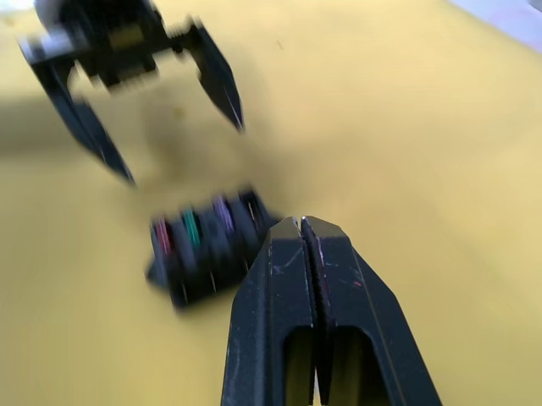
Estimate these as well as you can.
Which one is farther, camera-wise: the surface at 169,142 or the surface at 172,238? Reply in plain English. Farther: the surface at 169,142
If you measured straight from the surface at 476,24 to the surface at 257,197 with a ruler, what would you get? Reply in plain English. approx 0.310 m
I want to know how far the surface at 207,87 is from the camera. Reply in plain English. I'd say 0.228 m.
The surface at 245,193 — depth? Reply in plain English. It's roughly 0.184 m from the lens.
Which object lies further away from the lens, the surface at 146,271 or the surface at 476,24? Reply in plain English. The surface at 476,24.
